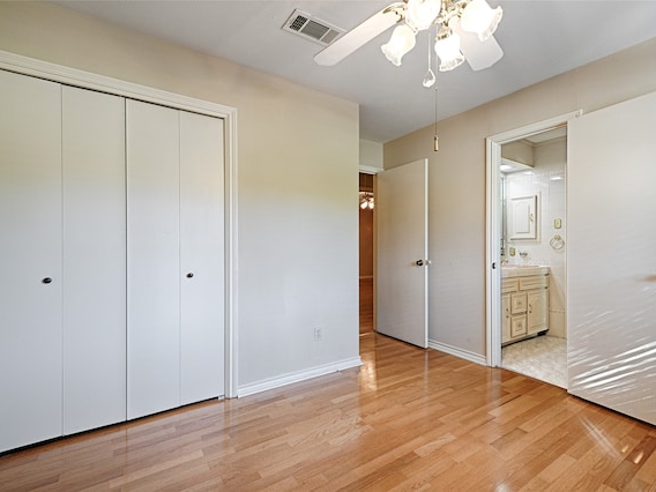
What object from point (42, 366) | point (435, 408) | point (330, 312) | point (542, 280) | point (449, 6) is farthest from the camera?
point (542, 280)

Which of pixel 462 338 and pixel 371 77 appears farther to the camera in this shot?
pixel 462 338

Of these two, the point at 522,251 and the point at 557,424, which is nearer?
the point at 557,424

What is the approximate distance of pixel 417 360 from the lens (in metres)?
3.17

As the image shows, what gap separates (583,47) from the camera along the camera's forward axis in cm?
214

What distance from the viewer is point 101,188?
80.1 inches

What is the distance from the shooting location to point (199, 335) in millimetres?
2351

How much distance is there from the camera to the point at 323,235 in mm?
2884

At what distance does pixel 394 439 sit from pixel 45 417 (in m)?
2.00

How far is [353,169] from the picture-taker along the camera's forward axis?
3.08 metres

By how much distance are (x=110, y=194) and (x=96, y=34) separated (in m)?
0.96

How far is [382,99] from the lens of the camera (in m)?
2.97

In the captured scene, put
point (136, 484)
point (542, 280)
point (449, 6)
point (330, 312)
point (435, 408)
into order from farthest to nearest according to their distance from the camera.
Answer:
point (542, 280), point (330, 312), point (435, 408), point (136, 484), point (449, 6)

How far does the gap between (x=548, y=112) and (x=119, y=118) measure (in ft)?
10.4

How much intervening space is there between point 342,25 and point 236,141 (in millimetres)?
1069

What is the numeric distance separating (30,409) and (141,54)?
7.27 feet

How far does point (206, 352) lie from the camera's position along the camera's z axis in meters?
2.38

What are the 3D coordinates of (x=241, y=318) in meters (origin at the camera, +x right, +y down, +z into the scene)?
(-0.65, 0.55, 2.49)

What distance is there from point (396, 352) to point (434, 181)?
1908 mm

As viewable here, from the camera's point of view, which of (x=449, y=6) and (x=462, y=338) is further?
(x=462, y=338)

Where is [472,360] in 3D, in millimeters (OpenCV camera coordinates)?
(1424, 1125, 3127)

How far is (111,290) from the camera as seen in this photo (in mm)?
2065

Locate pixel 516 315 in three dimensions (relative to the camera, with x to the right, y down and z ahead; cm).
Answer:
(216, 80, 363)
